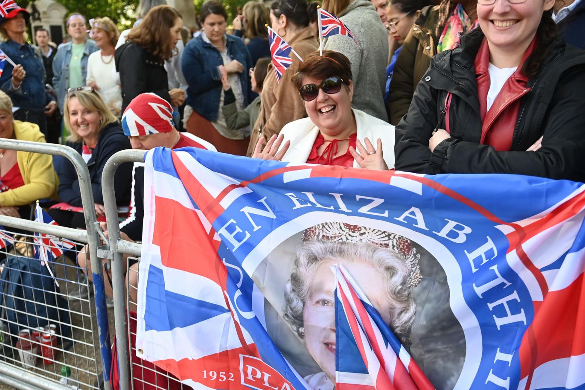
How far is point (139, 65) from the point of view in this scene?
5388mm

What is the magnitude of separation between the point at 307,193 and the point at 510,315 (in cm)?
78

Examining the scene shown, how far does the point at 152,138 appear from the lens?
371cm

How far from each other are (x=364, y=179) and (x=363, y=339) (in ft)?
1.81

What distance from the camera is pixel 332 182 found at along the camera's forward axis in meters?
2.11

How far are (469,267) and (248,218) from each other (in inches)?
32.3

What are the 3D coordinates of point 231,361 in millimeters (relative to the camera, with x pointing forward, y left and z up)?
(2432, 248, -670)

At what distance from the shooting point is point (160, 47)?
17.9ft

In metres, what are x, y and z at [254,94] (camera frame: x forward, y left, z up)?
(6.96, 0.43, 1.14)

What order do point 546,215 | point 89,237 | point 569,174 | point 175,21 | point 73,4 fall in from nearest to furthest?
point 546,215, point 569,174, point 89,237, point 175,21, point 73,4

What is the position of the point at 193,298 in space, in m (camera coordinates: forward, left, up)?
(2.45, 0.40, -0.42)

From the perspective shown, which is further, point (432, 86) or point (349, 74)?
point (349, 74)

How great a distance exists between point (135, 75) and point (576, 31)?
12.3 feet

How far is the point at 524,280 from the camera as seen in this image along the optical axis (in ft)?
6.21

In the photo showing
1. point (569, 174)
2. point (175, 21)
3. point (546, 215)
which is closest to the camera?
point (546, 215)

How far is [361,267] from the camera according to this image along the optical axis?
2158 mm

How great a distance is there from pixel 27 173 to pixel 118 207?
2.82 ft

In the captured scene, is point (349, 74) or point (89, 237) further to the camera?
point (349, 74)

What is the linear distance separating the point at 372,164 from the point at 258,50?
17.4 ft

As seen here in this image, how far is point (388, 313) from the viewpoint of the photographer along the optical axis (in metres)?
2.12

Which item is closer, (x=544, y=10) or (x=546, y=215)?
(x=546, y=215)

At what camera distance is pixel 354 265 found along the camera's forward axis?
2.17 metres

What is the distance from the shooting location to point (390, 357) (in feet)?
6.79
